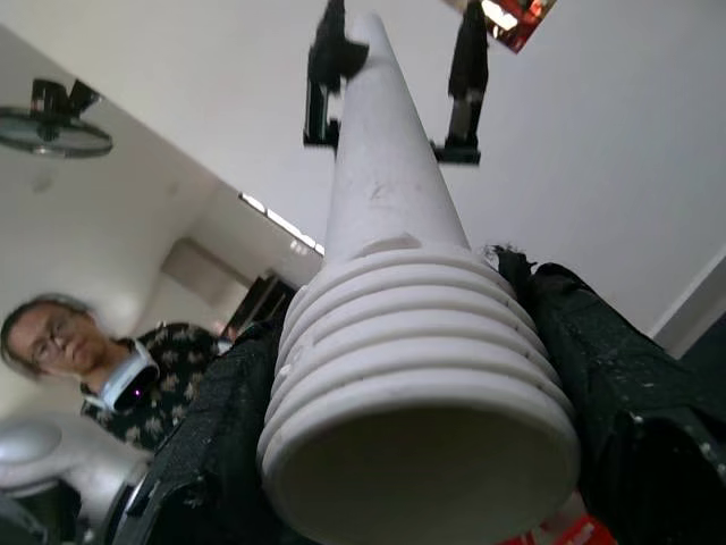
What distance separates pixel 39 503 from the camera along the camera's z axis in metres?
0.260

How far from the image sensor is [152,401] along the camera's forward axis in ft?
3.946

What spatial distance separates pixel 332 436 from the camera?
6.1 centimetres

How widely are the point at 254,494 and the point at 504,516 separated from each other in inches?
1.64

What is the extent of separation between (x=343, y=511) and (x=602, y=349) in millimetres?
47

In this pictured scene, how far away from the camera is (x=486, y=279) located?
0.075 m

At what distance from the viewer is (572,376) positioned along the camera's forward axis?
0.066 metres

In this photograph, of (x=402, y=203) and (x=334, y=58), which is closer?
(x=402, y=203)

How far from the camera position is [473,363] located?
5.9 cm

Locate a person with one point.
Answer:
[108, 368]

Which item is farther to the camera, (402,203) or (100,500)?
(100,500)

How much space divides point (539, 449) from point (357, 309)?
0.105 feet

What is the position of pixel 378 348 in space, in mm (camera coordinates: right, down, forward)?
(2, 11, 61)

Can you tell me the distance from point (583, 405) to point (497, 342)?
0.014 meters

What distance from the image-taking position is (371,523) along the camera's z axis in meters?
0.076

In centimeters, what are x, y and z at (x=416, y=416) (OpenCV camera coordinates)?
(0.7, 1.9, 6.1)

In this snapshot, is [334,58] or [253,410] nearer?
[253,410]

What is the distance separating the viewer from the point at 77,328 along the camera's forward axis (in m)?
1.120
